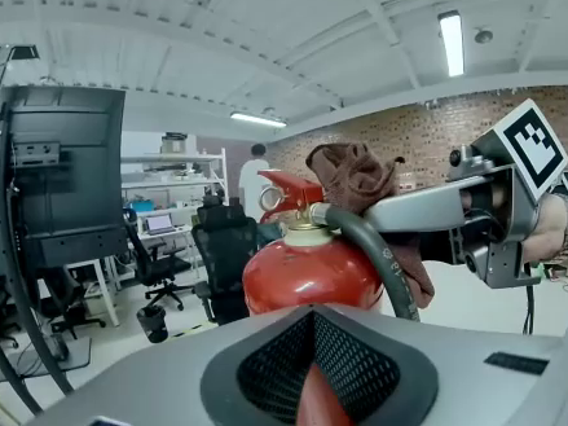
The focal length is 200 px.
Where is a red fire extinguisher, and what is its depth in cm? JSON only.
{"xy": [305, 275], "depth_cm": 12.6}
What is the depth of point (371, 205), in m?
0.150
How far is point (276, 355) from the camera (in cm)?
7.1
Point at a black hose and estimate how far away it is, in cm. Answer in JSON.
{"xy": [378, 250], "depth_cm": 10.8}
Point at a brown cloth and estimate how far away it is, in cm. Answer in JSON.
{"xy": [348, 172], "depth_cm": 16.2}
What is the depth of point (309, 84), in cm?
281.2
